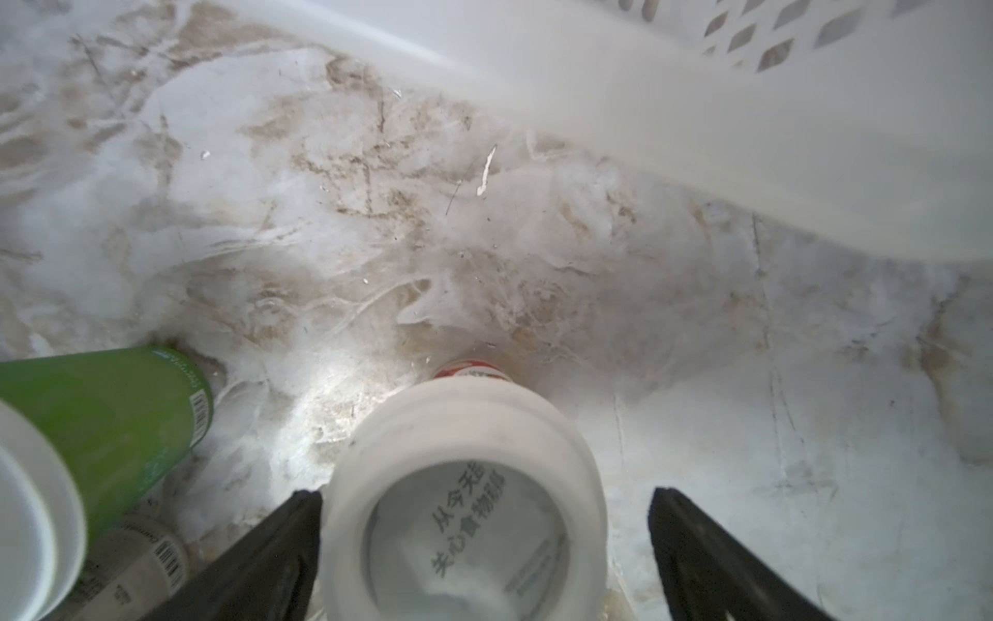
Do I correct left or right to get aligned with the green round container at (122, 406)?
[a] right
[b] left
b
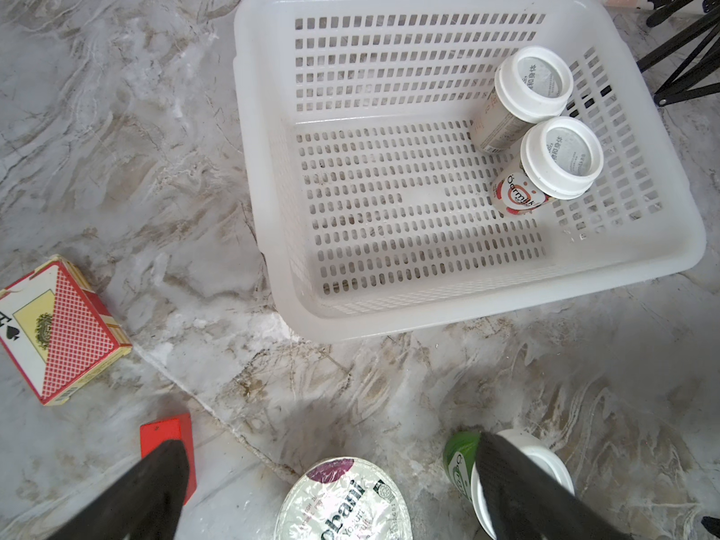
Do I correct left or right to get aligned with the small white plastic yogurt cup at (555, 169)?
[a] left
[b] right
b
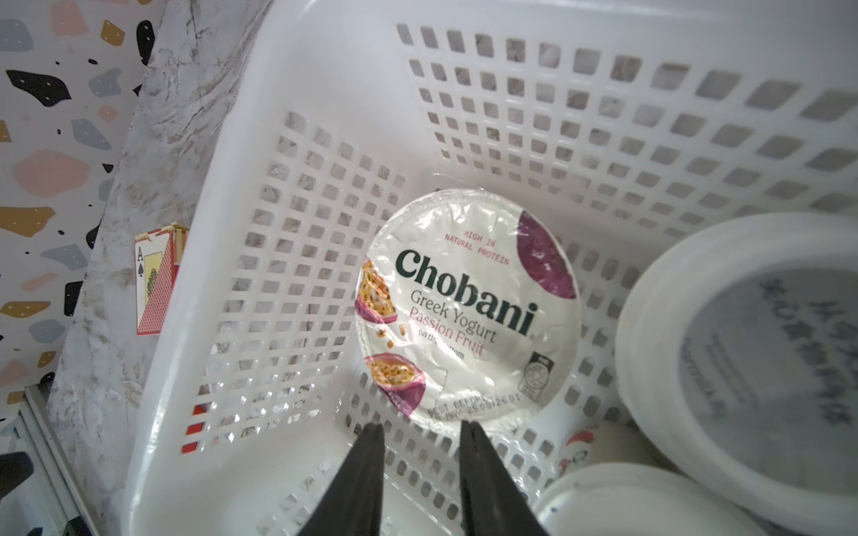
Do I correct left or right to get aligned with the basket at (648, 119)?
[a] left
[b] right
b
